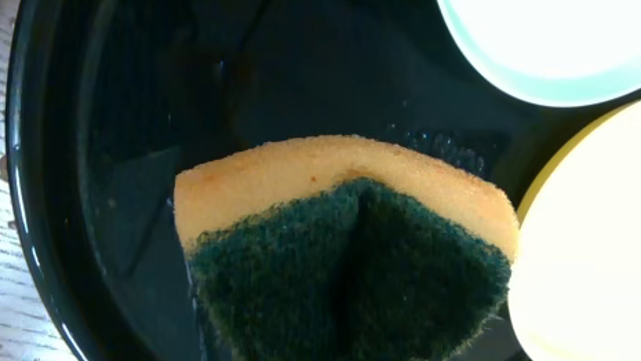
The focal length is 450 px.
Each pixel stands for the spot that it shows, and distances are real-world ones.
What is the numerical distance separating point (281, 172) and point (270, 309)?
2.3 cm

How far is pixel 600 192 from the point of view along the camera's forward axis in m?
0.25

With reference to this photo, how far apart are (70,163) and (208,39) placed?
0.216 ft

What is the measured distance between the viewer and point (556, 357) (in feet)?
0.94

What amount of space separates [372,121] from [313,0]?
5.5 centimetres

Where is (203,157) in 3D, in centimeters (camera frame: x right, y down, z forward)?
(-4.6, -0.9, 17.8)

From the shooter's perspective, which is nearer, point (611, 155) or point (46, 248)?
point (46, 248)

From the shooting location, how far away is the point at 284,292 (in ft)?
0.24

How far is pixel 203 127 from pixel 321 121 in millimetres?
48

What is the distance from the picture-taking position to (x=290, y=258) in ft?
0.24

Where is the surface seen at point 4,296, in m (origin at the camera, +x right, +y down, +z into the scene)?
(-0.123, 0.046, 0.174)

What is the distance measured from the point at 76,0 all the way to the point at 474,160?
17.8 cm

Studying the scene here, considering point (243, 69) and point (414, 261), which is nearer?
point (414, 261)

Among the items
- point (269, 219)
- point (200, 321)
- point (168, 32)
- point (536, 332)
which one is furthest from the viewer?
point (536, 332)

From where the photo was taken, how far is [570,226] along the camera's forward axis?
254mm

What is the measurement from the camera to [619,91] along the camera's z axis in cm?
22.0

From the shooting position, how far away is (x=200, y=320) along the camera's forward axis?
0.666 ft

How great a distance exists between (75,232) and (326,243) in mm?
133

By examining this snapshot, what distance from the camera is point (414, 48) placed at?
0.622 feet

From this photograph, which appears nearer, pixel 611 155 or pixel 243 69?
pixel 243 69

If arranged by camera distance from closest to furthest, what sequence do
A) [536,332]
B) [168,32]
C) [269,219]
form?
[269,219]
[168,32]
[536,332]

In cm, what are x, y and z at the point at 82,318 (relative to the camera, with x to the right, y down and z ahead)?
(-9.5, 5.5, 17.8)

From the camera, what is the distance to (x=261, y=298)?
0.07m
